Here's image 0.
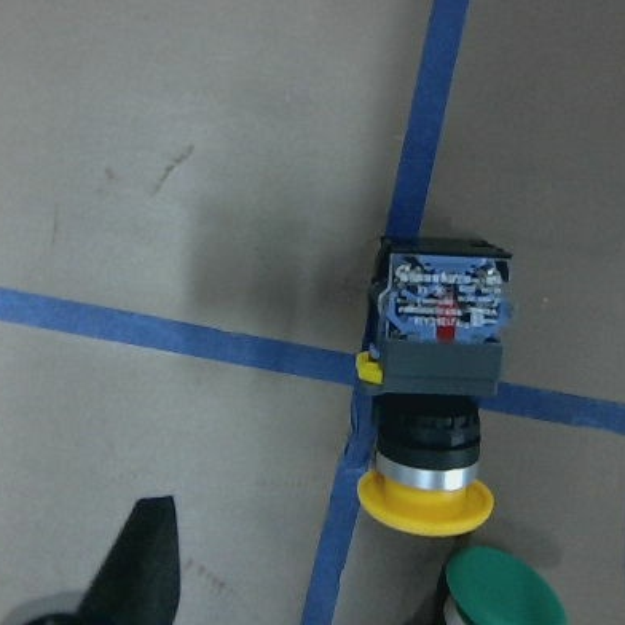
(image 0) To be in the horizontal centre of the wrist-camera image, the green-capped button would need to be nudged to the left.
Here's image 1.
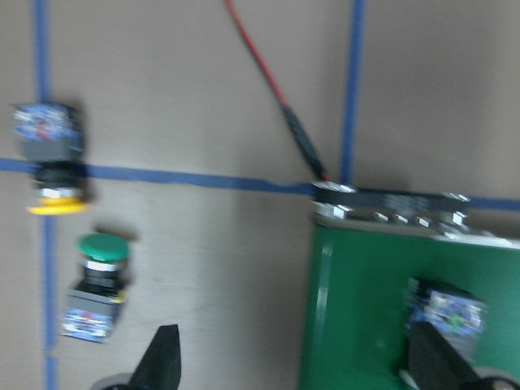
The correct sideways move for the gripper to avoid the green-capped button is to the right.
